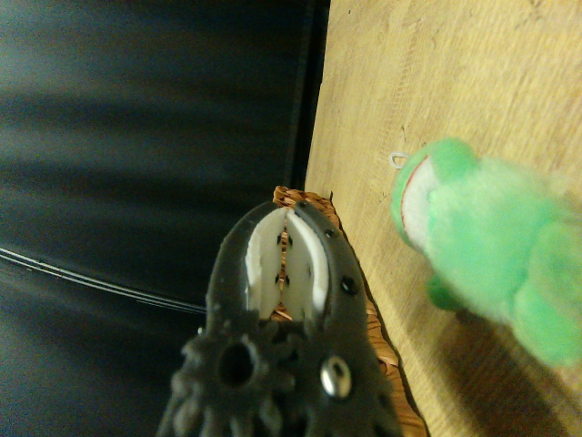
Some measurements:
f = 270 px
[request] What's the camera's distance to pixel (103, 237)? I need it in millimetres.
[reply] Around 579 mm.
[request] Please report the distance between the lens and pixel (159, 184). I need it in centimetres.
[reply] Around 56.6 cm.
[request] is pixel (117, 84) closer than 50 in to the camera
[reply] Yes.
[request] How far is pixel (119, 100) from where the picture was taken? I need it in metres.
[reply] Around 0.544 m.
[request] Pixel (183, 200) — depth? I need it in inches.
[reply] Around 22.5 in.
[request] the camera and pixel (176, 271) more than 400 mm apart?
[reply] Yes.
